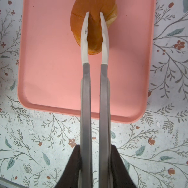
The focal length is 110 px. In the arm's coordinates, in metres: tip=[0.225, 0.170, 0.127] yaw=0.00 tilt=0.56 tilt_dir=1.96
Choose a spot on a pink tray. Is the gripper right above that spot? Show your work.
Pink tray: pixel (52, 65)
Going straight down, the gripper lands at: (94, 151)
Gap right in the picture: about -0.119 m
Gap up in the picture: about 0.111 m
Picture right, in the arm's axes = (cos(yaw), sin(yaw)) = (cos(0.00), sin(0.00)) = (1.000, 0.000)
Picture up, in the arm's axes = (-sin(yaw), cos(yaw)) = (0.000, 1.000)
Move = gap right * picture right + gap up * picture up = -0.119 * (1.000, 0.000) + 0.111 * (0.000, 1.000) = (-0.119, 0.111) m
Target = tip + move = (0.225, 0.170) + (-0.119, 0.111) = (0.106, 0.281) m
Distance to move = sqrt((-0.119)^2 + 0.111^2) = 0.163 m
Lined up (within 0.02 m)? 0.163 >= 0.02, so no
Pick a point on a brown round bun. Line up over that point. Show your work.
Brown round bun: pixel (94, 24)
Going straight down, the gripper lands at: (94, 151)
Gap right in the picture: about -0.012 m
Gap up in the picture: about 0.143 m
Picture right, in the arm's axes = (cos(yaw), sin(yaw)) = (cos(0.00), sin(0.00)) = (1.000, 0.000)
Picture up, in the arm's axes = (-sin(yaw), cos(yaw)) = (0.000, 1.000)
Move = gap right * picture right + gap up * picture up = -0.012 * (1.000, 0.000) + 0.143 * (0.000, 1.000) = (-0.012, 0.143) m
Target = tip + move = (0.225, 0.170) + (-0.012, 0.143) = (0.213, 0.313) m
Distance to move = sqrt((-0.012)^2 + 0.143^2) = 0.144 m
Lined up already (within 0.02 m)? 0.144 >= 0.02, so no
